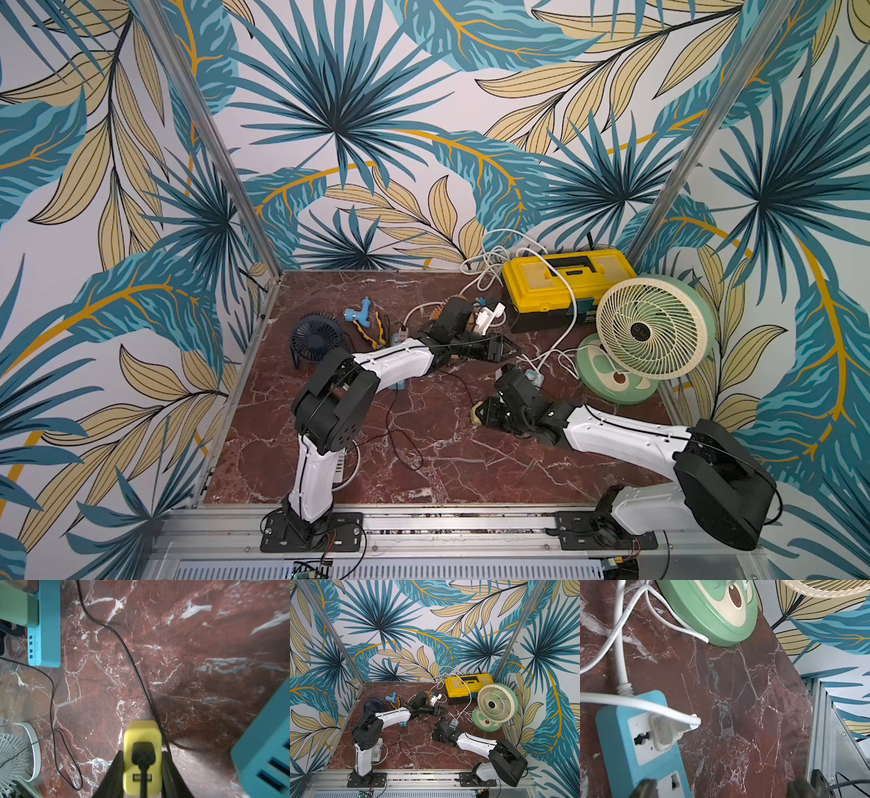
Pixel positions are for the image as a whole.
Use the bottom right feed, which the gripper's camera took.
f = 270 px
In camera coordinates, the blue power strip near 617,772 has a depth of 21.5 centimetres.
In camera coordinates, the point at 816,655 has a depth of 61.2 centimetres.
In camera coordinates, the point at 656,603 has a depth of 29.7 centimetres.
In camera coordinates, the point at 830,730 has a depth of 60.4 centimetres.
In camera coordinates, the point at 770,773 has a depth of 40.2 centimetres.
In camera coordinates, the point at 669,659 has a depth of 29.8 centimetres.
